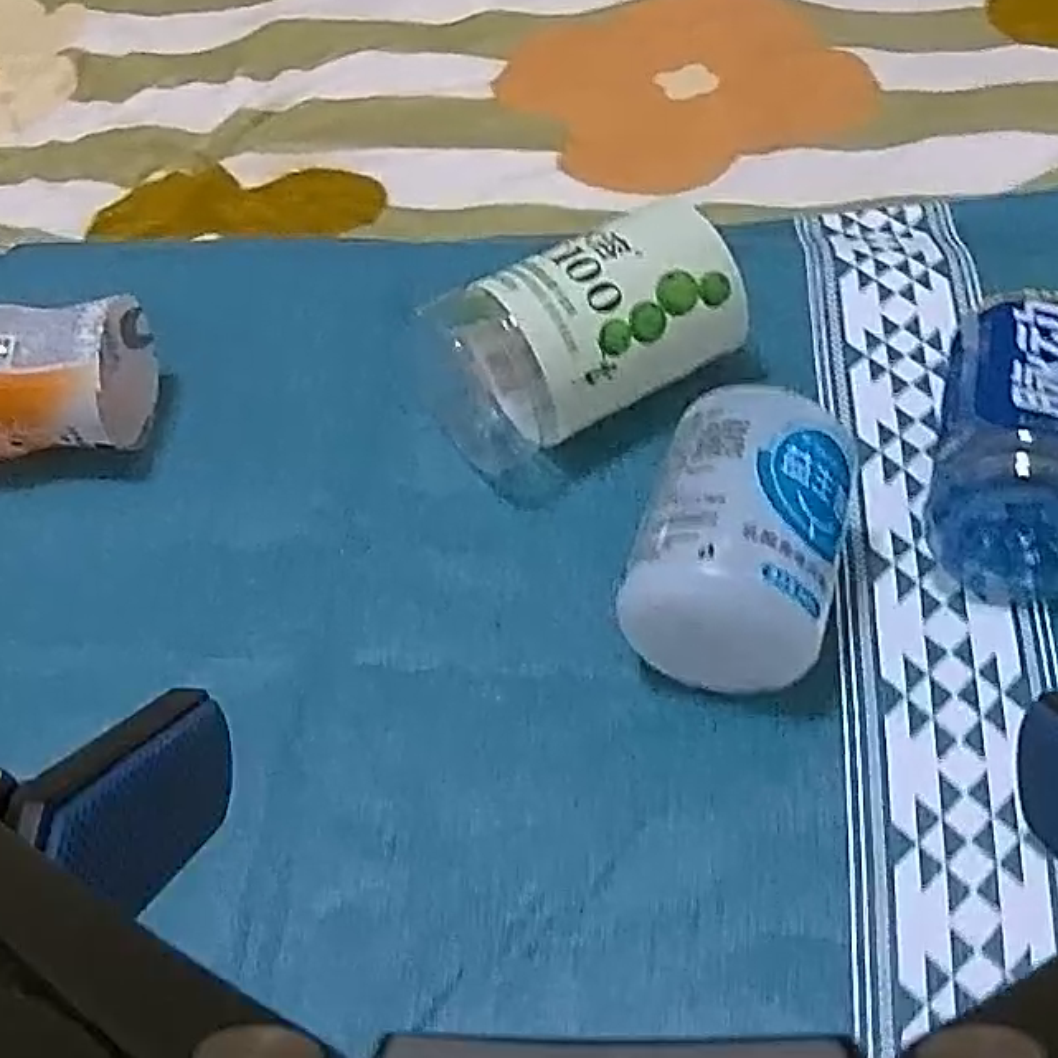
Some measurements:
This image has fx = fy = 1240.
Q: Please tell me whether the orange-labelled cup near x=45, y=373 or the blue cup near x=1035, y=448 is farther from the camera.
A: The orange-labelled cup.
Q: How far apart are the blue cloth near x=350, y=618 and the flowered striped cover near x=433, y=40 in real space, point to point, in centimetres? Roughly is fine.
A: 71cm.
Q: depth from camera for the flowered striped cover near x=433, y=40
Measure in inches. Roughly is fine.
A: 39in.
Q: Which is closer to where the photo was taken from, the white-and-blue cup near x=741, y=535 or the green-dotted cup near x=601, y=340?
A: The white-and-blue cup.
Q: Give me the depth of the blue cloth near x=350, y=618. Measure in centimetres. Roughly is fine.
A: 40cm.
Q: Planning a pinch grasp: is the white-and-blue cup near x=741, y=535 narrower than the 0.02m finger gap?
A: No.
